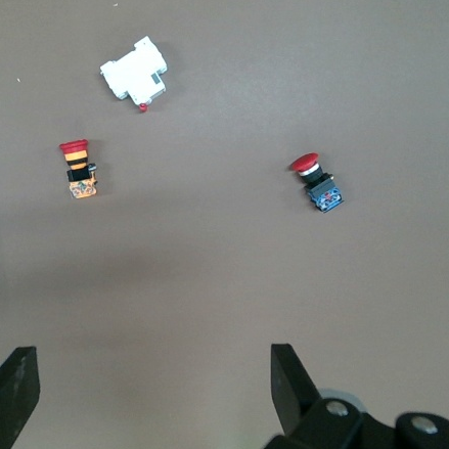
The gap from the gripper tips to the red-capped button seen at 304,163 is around 16.7 inches.
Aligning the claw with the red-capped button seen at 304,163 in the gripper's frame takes 7.1 inches to the right and 3.0 inches up.
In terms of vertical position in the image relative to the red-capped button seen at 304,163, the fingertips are further down.
